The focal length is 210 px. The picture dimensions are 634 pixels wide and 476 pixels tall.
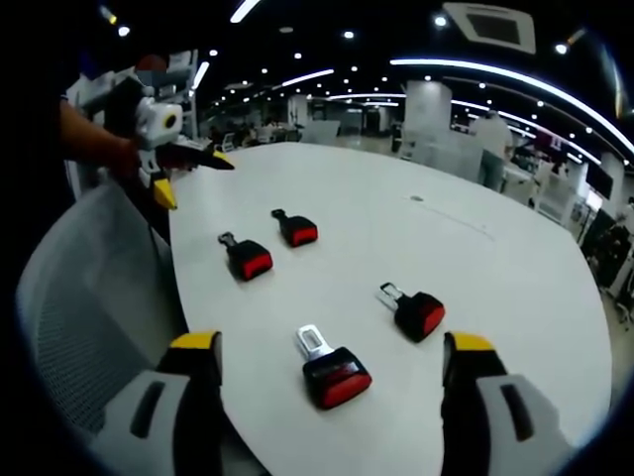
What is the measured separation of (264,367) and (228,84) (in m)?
6.591

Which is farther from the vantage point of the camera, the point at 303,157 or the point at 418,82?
the point at 418,82

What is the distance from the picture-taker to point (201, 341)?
0.225 feet

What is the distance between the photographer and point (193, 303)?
0.769ft

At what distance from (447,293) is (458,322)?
0.177 feet

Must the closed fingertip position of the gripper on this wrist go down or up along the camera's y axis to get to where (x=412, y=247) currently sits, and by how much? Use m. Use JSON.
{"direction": "up", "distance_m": 0.056}

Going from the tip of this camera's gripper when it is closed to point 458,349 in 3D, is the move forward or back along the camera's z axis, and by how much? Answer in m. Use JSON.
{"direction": "back", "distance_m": 0.063}

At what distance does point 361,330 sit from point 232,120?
6456mm

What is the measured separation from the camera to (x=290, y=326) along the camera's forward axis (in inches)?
8.62

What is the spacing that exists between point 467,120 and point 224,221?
5.808 meters

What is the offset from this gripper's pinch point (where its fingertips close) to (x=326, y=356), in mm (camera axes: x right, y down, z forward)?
(-1, 37, 42)

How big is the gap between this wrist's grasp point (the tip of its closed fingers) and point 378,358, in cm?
9.5

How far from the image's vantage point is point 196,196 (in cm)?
59.3

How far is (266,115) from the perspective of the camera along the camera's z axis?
516.0cm

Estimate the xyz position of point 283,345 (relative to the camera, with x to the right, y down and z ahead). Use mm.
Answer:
(-41, 105, 198)

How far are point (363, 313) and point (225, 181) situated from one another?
2.363 feet

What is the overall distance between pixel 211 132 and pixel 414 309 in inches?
246.85

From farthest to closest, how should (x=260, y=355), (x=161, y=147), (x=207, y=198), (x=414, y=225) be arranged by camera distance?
1. (x=207, y=198)
2. (x=414, y=225)
3. (x=161, y=147)
4. (x=260, y=355)

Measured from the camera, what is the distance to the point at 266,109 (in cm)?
507.5

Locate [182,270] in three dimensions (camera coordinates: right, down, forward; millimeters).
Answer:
(-234, 43, 291)

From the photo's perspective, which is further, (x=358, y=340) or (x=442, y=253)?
(x=442, y=253)

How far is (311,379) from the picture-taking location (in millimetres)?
148

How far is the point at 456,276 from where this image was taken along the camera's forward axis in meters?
0.285

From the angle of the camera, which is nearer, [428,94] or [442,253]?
[442,253]

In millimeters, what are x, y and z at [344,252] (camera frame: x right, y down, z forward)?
(34, 13, 341)

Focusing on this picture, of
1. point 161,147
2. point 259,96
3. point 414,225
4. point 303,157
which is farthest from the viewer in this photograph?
point 259,96

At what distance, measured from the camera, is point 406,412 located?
0.131 meters
